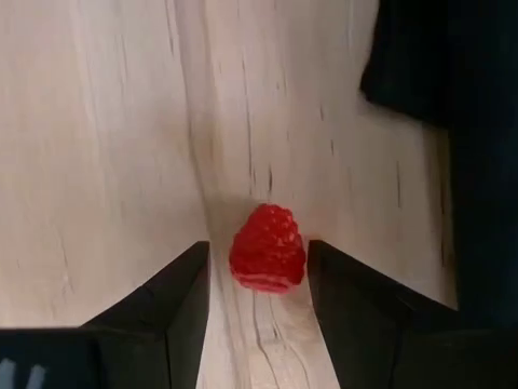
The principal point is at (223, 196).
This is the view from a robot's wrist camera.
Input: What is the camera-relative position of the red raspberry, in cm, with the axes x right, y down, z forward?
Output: (1.1, 1.7, 10.6)
